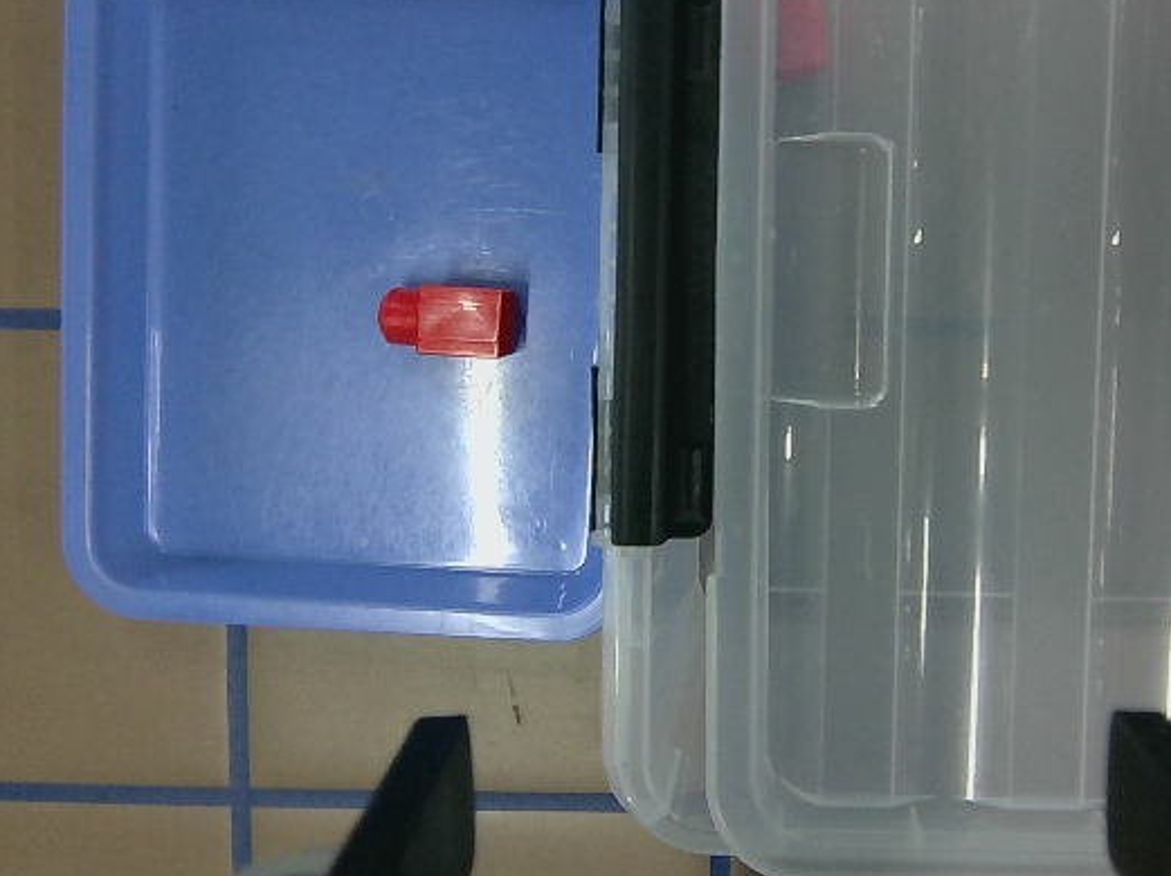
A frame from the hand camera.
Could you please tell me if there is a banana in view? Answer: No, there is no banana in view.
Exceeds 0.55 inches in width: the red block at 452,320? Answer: Yes
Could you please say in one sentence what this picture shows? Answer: A small red object lies in a blue tray next to a clear plastic container with a black latch, seen from above between dark gripper fingers.
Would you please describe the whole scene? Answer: A blue tray holding a small red piece sits on a tan surface marked with blue lines. Beside it is a translucent plastic container with a black latch, and something pinkish-red shows through near its top edge. Two dark gripper fingers are visible at the bottom of the view.
